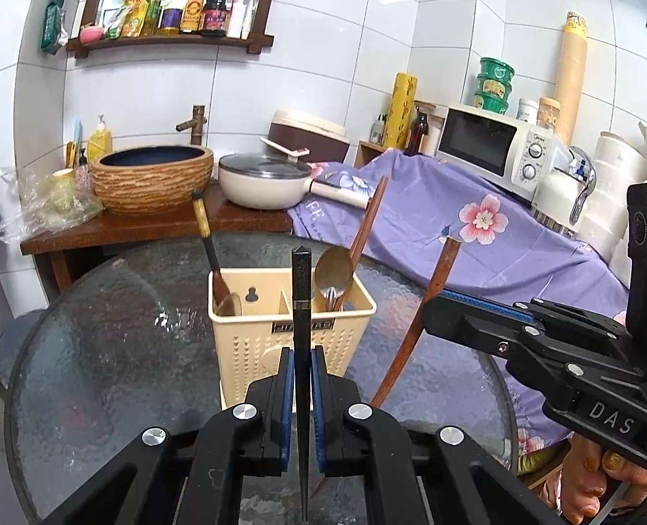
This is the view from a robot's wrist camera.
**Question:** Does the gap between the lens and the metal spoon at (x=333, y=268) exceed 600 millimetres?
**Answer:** nope

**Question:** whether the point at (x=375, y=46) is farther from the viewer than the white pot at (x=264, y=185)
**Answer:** yep

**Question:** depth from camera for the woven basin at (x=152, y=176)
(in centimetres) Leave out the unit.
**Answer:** 61.1

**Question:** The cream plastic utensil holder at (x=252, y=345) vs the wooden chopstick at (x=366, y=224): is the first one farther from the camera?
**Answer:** nope

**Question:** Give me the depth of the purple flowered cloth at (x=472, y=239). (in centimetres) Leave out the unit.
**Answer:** 79.6

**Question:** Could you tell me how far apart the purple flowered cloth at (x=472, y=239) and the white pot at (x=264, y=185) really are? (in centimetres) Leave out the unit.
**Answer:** 61.3

